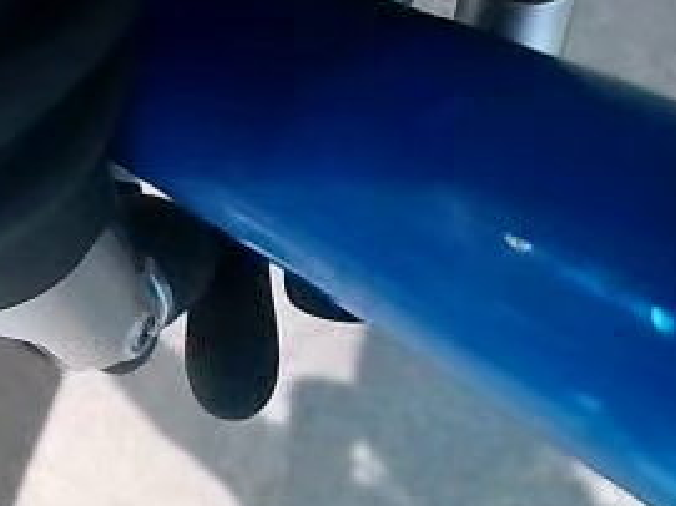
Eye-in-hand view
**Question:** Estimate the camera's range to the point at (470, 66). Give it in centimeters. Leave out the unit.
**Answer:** 8.6

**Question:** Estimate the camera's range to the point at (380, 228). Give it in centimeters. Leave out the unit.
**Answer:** 8.3

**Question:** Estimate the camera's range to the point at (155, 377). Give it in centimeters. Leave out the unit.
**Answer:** 42.8

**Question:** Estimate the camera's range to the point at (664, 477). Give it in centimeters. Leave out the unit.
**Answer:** 7.1

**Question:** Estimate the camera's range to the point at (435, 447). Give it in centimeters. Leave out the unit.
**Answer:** 39.7

